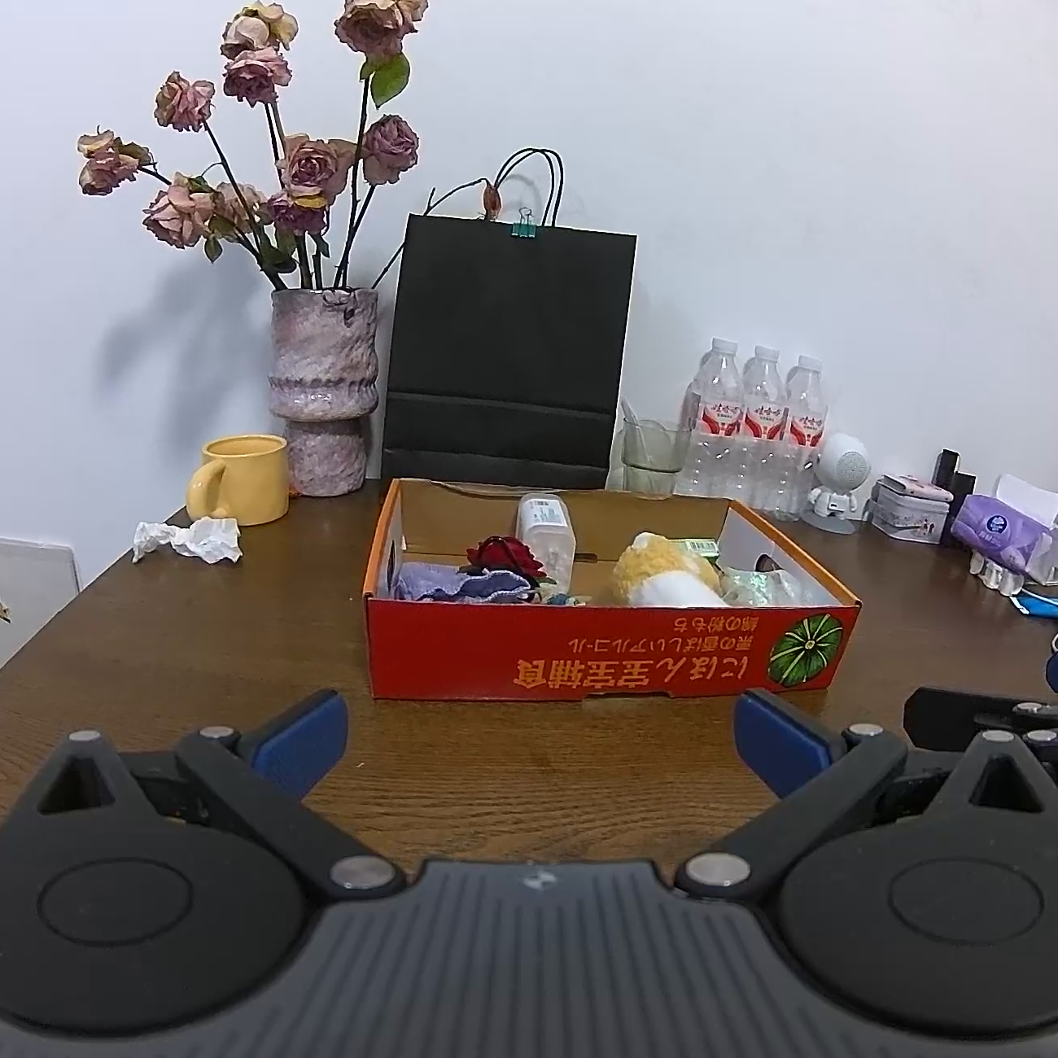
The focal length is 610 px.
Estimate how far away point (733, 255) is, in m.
0.694
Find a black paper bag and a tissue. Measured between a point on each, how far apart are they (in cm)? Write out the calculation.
Black paper bag: pixel (511, 332), depth ≈ 62.1 cm
Tissue: pixel (212, 538), depth ≈ 49.8 cm
Gap across the image ≈ 34.7 cm
Depth gap = 62.1 − 49.8 = 12.3 cm
Straight-line distance = √(gap across the image² + depth gap²) = √(34.7² + 12.3²) = 36.8 cm
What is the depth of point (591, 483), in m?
0.678
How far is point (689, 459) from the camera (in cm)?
74.4
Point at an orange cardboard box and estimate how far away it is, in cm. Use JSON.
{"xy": [511, 652], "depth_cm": 34.6}
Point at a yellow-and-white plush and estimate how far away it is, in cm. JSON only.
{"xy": [656, 570], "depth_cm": 42.0}
